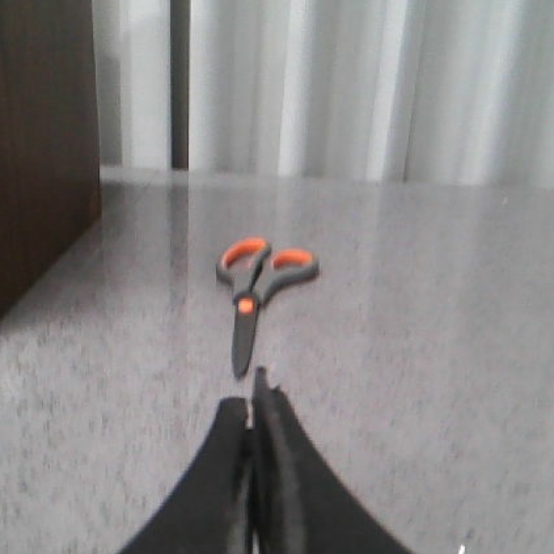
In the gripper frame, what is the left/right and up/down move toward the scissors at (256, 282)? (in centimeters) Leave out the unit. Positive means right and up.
(0.3, -10.7)
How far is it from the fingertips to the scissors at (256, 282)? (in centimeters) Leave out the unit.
36.3
